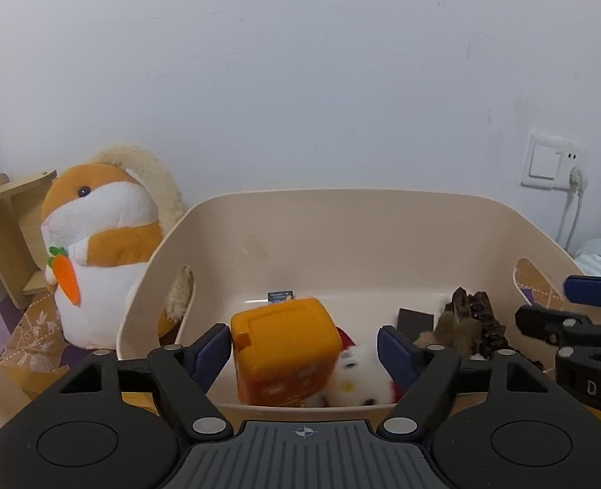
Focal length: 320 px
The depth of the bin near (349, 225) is 299 millimeters.
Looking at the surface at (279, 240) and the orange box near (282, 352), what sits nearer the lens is the orange box near (282, 352).
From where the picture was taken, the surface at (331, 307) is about 321 millimeters away.
